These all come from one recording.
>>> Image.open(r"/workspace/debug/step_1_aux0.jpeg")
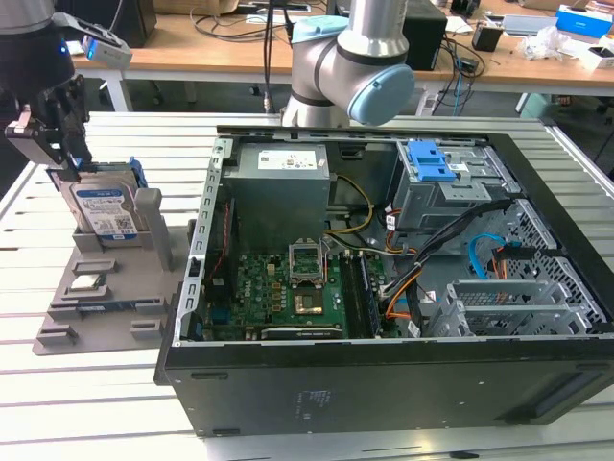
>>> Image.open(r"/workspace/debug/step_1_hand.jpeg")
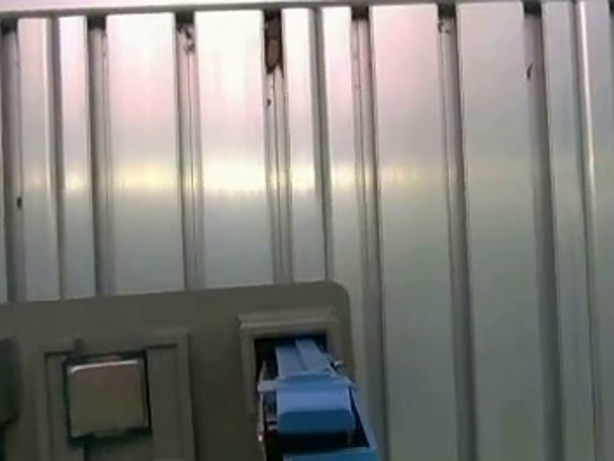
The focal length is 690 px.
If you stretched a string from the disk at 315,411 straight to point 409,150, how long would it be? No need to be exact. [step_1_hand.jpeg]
around 19 cm
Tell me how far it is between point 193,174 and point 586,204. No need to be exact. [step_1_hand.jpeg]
around 18 cm
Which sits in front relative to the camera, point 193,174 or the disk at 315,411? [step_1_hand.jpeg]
the disk at 315,411
